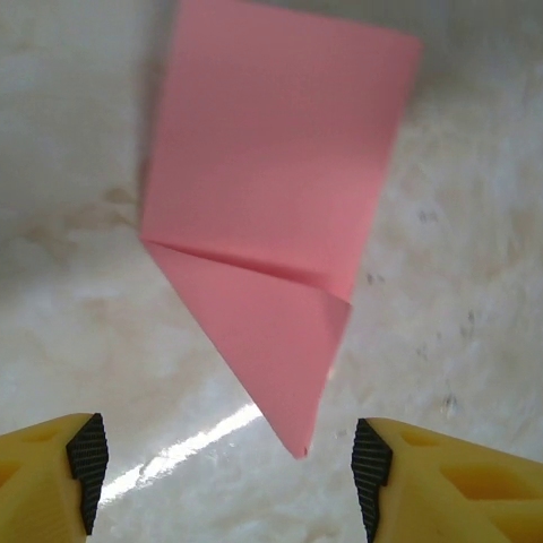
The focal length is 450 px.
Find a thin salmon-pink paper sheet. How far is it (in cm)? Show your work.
Location: (283, 102)
Edges: (145, 200), (362, 247)
Size in pixels = √((362 - 145)² + (247 - 200)²) = 222 px
Actual size ≈ 9.8 cm
Depth = focal length · actual size / size in pixels = 450 · 9.8 / 222 = 19.9 cm
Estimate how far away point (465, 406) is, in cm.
27.1
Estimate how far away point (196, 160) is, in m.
0.192
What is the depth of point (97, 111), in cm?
18.9
